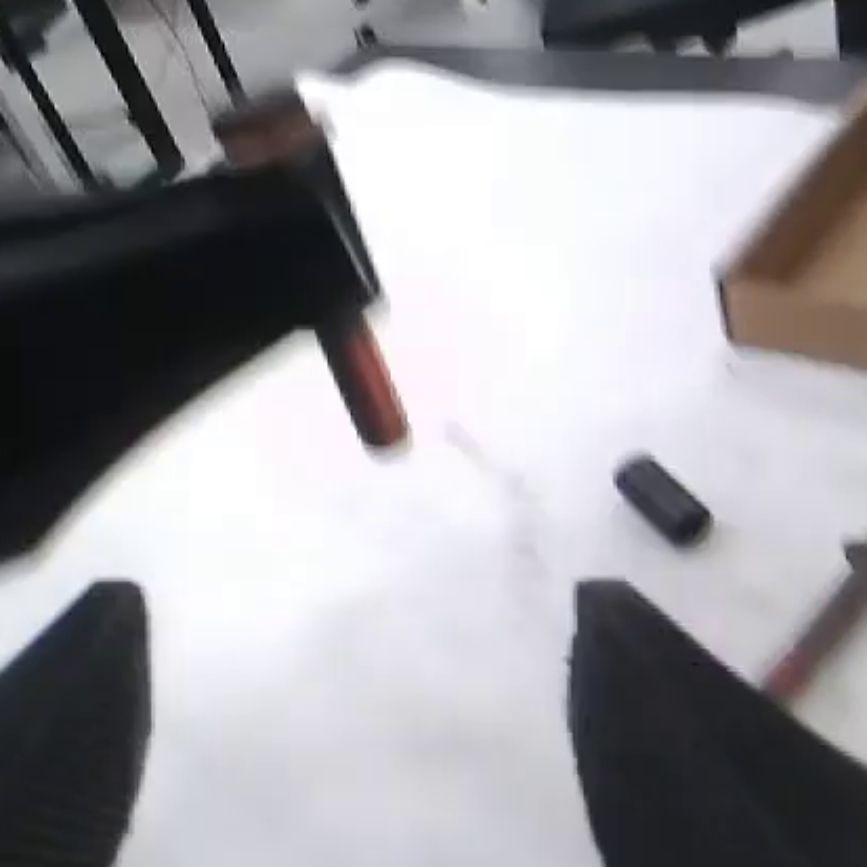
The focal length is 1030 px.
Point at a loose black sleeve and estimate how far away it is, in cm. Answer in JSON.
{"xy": [662, 500], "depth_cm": 34.9}
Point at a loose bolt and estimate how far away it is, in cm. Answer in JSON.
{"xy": [830, 614], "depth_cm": 30.3}
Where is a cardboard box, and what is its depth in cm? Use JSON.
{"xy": [830, 320], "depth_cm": 37.5}
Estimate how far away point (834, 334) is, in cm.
37.8
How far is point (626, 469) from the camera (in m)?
0.365
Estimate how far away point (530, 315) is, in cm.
47.9
